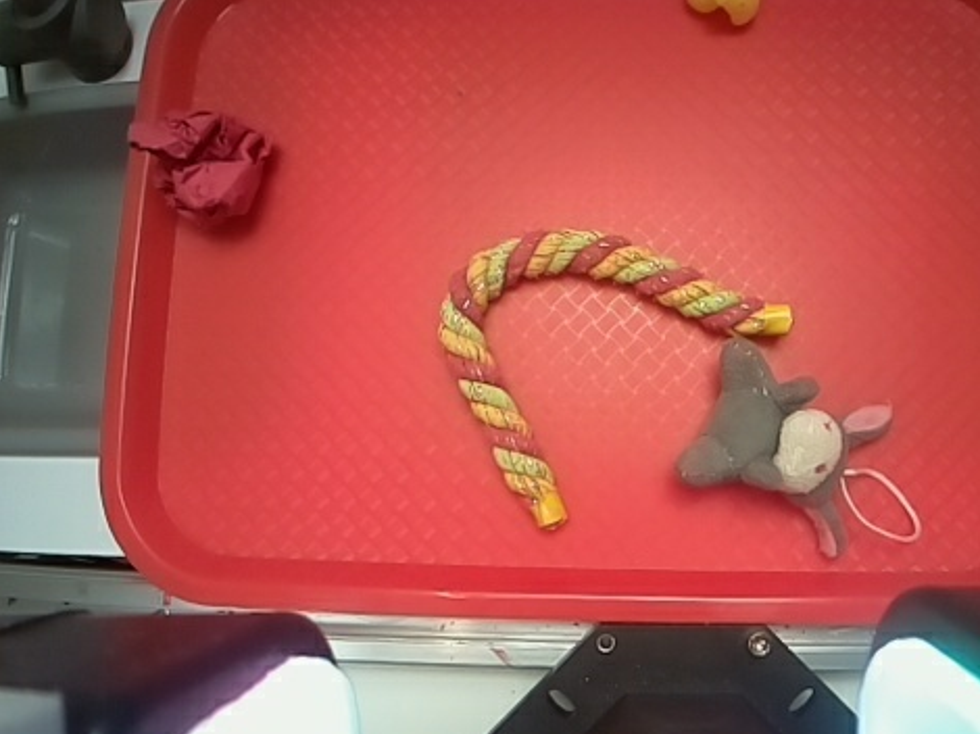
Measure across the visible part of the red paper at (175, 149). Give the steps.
True size ≈ 5.4 cm
Edges: (130, 127), (255, 189)
Apparent size = √((255 − 130)² + (189 − 127)²) = 140 px
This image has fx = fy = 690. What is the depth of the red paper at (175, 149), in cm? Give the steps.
Distance from the camera = focal length × true size ÷ apparent size = 690 × 5.4 ÷ 140 = 26.6 cm
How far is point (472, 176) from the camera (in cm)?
30.4
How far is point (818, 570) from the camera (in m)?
0.280
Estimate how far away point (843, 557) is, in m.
0.280
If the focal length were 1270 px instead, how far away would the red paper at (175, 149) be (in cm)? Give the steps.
Distance from the camera = focal length × true size ÷ apparent size = 1270 × 5.4 ÷ 140 = 49.0 cm
